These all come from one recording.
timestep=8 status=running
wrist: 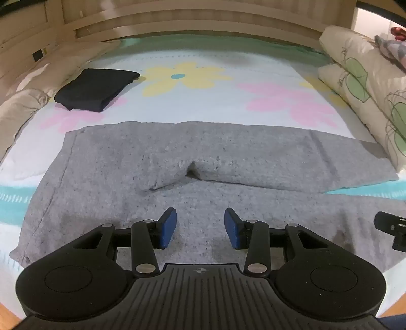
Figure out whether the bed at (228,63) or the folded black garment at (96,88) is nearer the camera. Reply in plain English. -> Looking at the folded black garment at (96,88) and the bed at (228,63), the camera sits closer to the folded black garment.
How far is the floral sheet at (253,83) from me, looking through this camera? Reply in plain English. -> The floral sheet at (253,83) has a depth from the camera of 55.6 cm.
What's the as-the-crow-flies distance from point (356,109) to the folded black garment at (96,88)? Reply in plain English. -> Measured in 3D, the distance from point (356,109) to the folded black garment at (96,88) is 84.9 cm.
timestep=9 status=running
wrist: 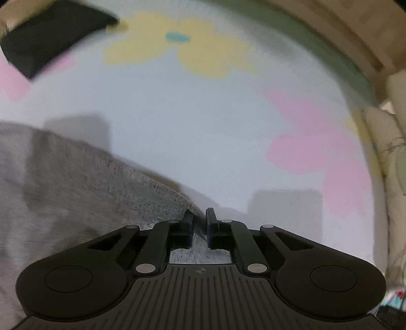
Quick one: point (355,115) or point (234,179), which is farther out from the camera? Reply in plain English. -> Between point (355,115) and point (234,179), the one that lies farther from the camera is point (355,115).
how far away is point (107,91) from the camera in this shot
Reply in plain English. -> The range from the camera to point (107,91) is 21.6 cm.
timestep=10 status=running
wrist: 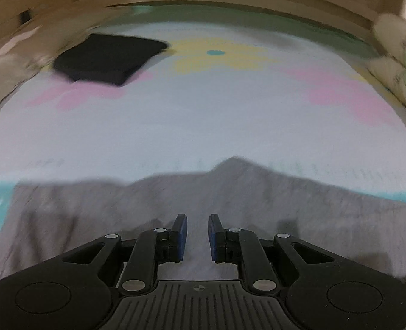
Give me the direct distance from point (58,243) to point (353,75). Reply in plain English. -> The estimated distance from point (353,75) to point (58,243) is 77.8 cm.
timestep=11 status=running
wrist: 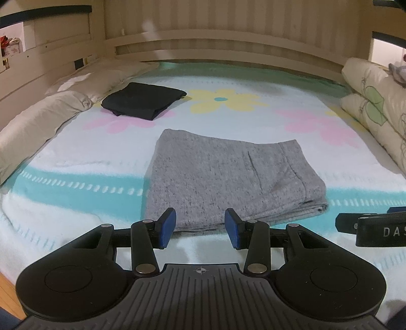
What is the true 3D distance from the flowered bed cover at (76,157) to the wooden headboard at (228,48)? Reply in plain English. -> The Euclidean distance from the flowered bed cover at (76,157) to the wooden headboard at (228,48) measures 107.0 cm.
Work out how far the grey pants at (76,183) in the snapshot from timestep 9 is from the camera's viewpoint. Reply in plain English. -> The distance from the camera to the grey pants at (76,183) in the snapshot from timestep 9 is 16.1 cm.
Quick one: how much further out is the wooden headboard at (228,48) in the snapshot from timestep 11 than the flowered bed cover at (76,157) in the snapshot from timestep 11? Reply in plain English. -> Along the optical axis, the wooden headboard at (228,48) in the snapshot from timestep 11 is offset behind the flowered bed cover at (76,157) in the snapshot from timestep 11 by 62.9 cm.
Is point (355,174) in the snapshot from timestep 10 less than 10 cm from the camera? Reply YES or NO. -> NO
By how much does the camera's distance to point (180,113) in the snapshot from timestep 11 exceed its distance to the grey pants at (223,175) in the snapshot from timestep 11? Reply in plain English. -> Taking the grey pants at (223,175) in the snapshot from timestep 11 as the reference, point (180,113) in the snapshot from timestep 11 is farther away by 24.7 cm.
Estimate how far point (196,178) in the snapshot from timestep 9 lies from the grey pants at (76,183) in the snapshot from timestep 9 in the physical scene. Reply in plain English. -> Going straight from the grey pants at (76,183) in the snapshot from timestep 9 to point (196,178) in the snapshot from timestep 9 covers 12.6 cm.
